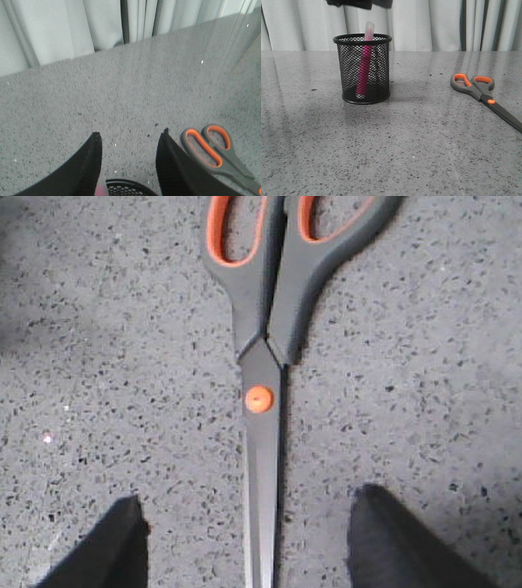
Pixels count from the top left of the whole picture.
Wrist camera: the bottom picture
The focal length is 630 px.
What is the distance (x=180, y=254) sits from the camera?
0.889ft

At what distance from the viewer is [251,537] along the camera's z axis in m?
0.219

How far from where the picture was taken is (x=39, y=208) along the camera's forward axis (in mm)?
307

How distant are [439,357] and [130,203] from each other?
160 mm

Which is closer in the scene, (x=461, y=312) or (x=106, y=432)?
(x=461, y=312)

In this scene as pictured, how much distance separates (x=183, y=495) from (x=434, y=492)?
0.090 m

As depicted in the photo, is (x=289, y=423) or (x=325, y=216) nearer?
(x=289, y=423)

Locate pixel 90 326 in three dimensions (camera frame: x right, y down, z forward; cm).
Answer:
(-7.4, -2.8, 27.4)

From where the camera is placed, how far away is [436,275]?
229mm

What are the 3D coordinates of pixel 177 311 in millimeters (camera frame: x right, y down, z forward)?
(-35, -34, 262)

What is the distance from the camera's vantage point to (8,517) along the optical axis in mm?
258

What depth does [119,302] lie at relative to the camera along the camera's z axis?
0.273m

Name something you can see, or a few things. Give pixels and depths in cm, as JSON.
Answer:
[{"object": "scissors", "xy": [278, 291], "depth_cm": 23.7}]

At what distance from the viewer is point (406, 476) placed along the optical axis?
0.211 m

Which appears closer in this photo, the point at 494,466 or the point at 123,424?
the point at 494,466

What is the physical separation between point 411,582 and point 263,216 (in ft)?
0.625

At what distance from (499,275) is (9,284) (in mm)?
217

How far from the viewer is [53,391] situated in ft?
0.884
